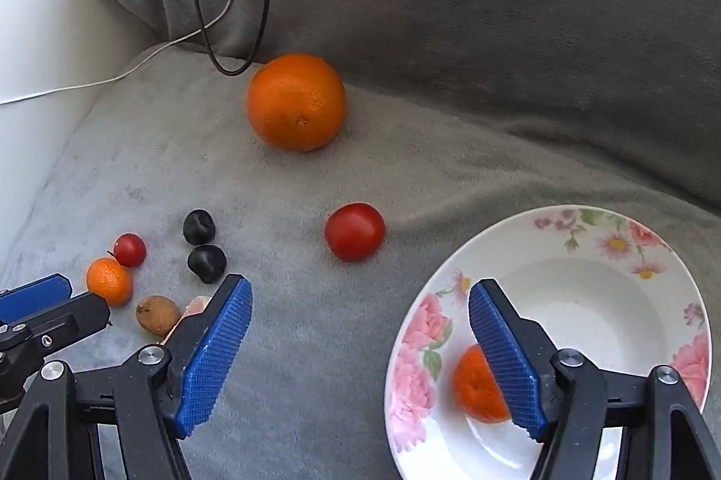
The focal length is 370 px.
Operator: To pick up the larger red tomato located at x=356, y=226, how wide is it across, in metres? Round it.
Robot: Just about 0.03 m.
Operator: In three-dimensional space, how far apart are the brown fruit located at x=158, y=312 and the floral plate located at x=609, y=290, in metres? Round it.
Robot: About 0.27 m, straight-line.
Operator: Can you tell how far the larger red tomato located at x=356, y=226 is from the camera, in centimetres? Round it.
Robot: Its depth is about 19 cm.
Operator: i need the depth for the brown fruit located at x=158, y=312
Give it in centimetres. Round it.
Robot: Its depth is about 20 cm.
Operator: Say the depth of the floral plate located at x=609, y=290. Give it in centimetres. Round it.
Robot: Its depth is about 16 cm.
